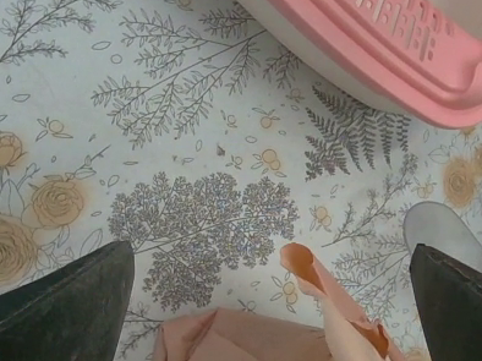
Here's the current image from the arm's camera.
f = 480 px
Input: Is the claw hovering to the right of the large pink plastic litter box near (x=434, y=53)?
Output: no
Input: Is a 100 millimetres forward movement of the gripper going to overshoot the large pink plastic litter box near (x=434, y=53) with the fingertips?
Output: no
